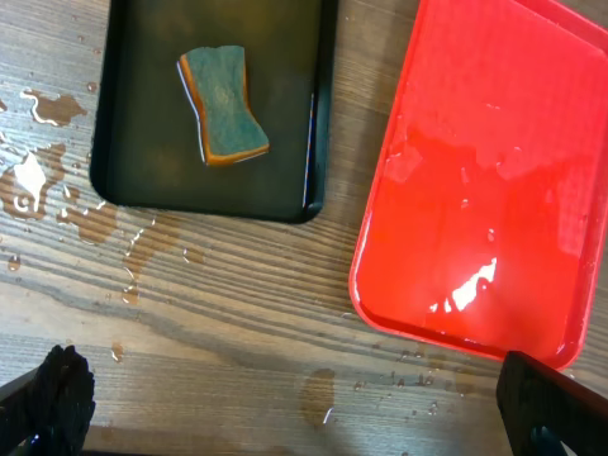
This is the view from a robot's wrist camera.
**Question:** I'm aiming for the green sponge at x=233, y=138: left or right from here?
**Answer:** left

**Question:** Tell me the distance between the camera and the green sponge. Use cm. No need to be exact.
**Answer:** 34

